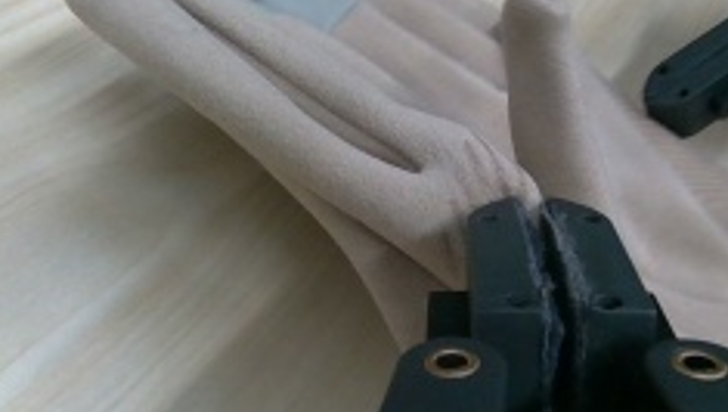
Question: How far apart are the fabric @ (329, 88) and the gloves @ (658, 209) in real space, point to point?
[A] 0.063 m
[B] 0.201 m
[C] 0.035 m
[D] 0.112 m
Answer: [D]

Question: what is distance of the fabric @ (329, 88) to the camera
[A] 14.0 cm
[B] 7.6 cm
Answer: [A]

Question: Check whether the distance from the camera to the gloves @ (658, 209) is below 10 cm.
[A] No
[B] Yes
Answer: [A]

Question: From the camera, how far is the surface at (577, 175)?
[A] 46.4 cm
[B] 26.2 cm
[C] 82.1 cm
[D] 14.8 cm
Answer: [D]

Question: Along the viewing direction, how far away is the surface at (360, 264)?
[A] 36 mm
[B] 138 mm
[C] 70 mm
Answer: [B]

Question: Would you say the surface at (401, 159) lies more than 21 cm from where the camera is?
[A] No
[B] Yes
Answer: [A]

